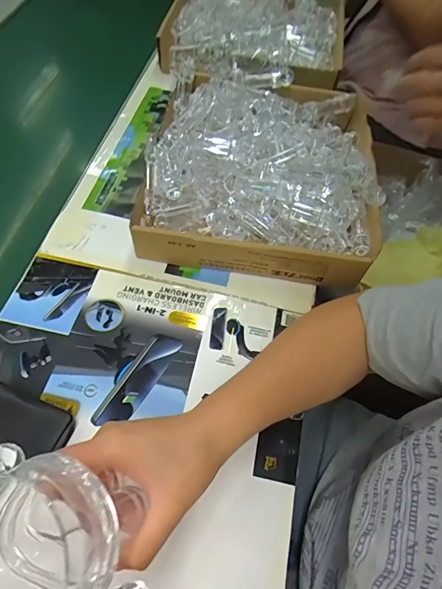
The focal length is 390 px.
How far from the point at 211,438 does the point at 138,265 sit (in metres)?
0.257

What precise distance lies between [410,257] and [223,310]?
380 millimetres

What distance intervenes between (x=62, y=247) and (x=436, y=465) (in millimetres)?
438

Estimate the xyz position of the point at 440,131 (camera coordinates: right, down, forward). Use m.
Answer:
(0.257, -0.191, 0.455)

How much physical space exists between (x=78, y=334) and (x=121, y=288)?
0.233ft

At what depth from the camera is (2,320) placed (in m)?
0.420

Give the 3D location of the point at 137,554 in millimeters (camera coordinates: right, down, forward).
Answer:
(-49, 152, 227)

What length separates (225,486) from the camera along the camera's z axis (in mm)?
351

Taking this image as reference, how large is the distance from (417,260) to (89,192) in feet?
1.724

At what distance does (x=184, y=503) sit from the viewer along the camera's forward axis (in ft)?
0.816

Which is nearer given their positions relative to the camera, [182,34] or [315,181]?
[315,181]

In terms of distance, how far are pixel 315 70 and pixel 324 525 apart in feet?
2.207

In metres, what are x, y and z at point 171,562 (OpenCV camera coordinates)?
(-0.041, 0.221, 0.319)

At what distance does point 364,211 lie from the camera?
0.480 metres

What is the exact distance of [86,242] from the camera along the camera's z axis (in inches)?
18.84

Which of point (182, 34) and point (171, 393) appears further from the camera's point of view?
point (182, 34)

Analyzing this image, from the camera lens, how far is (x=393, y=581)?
254 millimetres

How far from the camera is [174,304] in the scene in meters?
0.449

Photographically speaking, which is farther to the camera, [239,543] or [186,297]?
[186,297]

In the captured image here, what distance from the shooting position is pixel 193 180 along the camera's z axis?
1.545 feet

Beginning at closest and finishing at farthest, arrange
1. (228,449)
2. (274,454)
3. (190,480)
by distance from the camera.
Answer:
(190,480)
(228,449)
(274,454)

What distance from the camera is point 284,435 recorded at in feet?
1.241

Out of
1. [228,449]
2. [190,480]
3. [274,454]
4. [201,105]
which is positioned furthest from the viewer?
[201,105]
